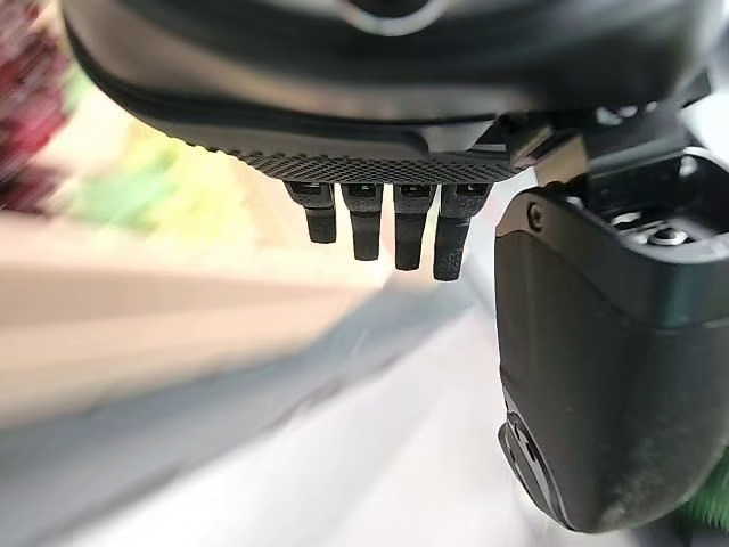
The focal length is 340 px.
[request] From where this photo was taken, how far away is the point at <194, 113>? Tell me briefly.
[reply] I'd say 0.054 m.
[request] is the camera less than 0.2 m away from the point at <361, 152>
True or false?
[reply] True.
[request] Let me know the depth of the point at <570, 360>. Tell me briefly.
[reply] The point at <570, 360> sits about 0.067 m away.
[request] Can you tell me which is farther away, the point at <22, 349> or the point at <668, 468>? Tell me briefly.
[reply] It's the point at <22, 349>.
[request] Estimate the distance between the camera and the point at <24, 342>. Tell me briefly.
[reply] That's 0.183 m.
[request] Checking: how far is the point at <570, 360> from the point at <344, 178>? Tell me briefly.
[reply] I'd say 0.066 m.
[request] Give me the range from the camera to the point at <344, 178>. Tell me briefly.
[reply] The camera is 0.089 m from the point at <344, 178>.
